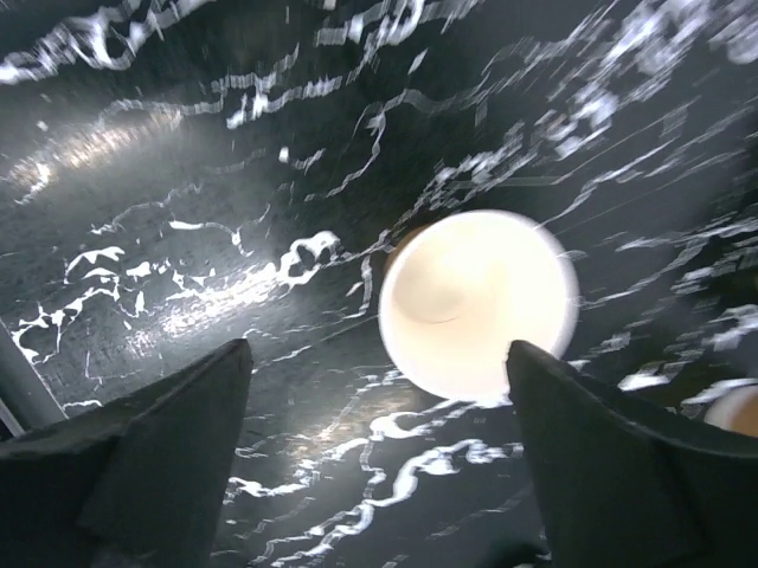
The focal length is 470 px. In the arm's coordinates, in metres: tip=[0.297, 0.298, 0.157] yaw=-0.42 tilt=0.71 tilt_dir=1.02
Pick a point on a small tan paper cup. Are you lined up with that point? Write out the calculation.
Small tan paper cup: at (477, 302)
Going straight down, the gripper lands at: (353, 281)
Offset right in the image ≈ 0.081 m
Offset up in the image ≈ -0.014 m
Image right, in the arm's axes = (cos(yaw), sin(yaw)) = (cos(-0.42), sin(-0.42)) = (0.913, -0.408)
Image up, in the arm's axes = (-sin(yaw), cos(yaw)) = (0.408, 0.913)
Move = offset right × image right + offset up × image up = 0.081 × (0.913, -0.408) + (-0.014) × (0.408, 0.913) = (0.068, -0.046) m
Target = tip + move = (0.297, 0.298) + (0.068, -0.046) = (0.365, 0.252) m
Distance to move = √(0.068² + (-0.046)²) = 0.082 m
Lined up (within 0.02 m)? 0.082 ≥ 0.02, so no
